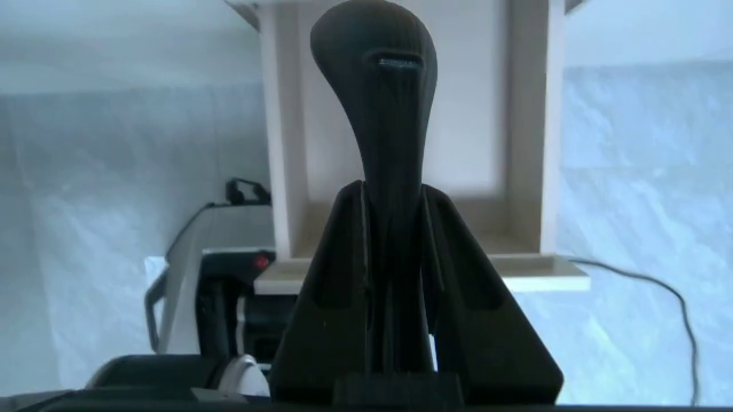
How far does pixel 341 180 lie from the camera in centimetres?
60.9

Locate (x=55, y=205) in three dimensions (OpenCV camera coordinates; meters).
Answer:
(-0.830, 0.000, 0.997)

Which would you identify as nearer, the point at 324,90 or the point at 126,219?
the point at 324,90

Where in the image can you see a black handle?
[376,69]

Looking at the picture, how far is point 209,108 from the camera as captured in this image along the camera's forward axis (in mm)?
885

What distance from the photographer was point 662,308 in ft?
3.413

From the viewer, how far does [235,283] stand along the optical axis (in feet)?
2.624

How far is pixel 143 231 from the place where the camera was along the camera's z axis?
3.264ft

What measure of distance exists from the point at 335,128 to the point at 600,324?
3.204ft

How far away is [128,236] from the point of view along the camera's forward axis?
1.003m

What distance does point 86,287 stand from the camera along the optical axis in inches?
42.53

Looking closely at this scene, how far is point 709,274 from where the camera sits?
1015 millimetres

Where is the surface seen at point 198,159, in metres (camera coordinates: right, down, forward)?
(-0.410, -0.113, 0.921)

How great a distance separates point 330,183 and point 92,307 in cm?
95.9

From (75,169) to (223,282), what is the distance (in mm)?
542

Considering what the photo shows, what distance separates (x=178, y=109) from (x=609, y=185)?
1108 millimetres

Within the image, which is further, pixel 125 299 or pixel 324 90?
pixel 125 299
